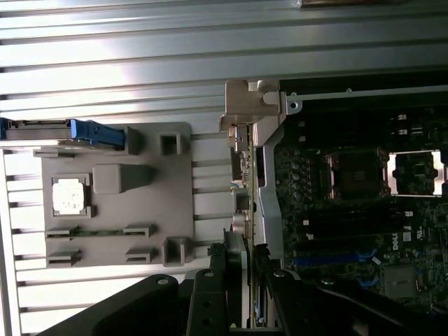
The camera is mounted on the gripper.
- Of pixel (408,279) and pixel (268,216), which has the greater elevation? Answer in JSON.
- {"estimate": "pixel (268,216)"}
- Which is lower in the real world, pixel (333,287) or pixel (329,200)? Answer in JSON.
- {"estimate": "pixel (329,200)"}
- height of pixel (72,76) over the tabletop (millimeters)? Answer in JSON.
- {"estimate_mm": 0}
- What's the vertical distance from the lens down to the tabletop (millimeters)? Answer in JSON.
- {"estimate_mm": 408}
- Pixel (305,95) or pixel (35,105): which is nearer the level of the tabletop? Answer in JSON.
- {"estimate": "pixel (35,105)"}
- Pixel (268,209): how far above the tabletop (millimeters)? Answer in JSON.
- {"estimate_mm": 162}
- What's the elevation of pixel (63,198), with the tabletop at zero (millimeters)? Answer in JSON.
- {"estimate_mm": 23}
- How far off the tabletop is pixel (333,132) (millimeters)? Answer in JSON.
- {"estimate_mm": 18}
